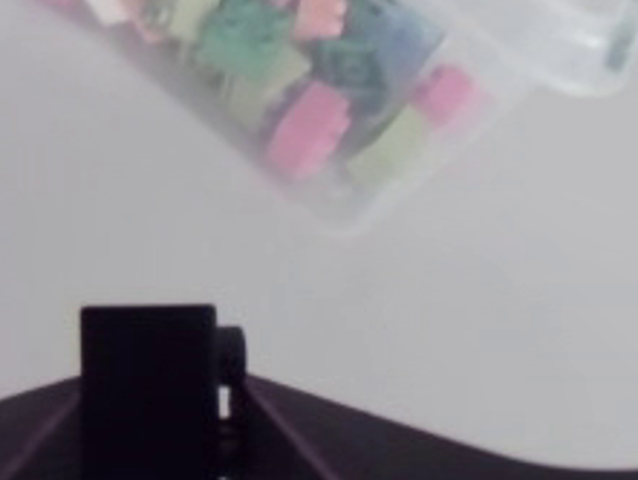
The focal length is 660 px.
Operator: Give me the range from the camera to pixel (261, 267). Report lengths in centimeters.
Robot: Approximately 28.4 cm.
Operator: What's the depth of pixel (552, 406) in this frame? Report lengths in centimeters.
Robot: Roughly 30.0 cm from the viewpoint.
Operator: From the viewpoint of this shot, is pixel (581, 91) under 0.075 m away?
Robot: no
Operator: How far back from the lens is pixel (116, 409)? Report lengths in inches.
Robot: Close to 3.9 in.
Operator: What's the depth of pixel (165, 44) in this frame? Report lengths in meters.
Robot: That's 0.280 m.
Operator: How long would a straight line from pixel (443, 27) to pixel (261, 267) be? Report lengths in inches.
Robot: They're about 5.9 in apart.
